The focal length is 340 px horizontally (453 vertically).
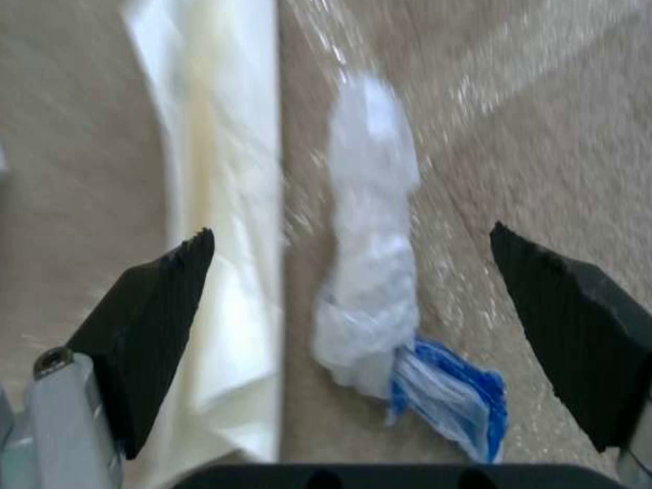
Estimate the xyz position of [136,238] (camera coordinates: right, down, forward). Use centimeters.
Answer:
(-11.2, -0.3, 20.2)

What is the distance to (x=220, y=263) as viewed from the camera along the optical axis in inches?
7.88

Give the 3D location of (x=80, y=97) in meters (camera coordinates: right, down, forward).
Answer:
(-0.154, -0.069, 0.214)

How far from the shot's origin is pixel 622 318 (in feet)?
0.24

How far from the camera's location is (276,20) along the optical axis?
0.23 meters

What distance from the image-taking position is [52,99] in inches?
8.38

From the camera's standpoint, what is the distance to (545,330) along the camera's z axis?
93mm

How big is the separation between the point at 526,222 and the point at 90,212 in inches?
10.71

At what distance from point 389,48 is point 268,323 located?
16.1 cm

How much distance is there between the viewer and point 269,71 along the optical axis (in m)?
0.22

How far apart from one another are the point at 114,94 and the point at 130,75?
14mm

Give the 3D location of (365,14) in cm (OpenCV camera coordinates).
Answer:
(2.8, -12.2, 23.9)

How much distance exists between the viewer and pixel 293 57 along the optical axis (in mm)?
230

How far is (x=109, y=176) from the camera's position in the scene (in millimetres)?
207

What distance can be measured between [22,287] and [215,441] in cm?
12.8

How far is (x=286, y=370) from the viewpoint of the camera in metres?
0.20

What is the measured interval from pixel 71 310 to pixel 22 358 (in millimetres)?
30

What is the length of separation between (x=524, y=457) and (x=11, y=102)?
34.8cm
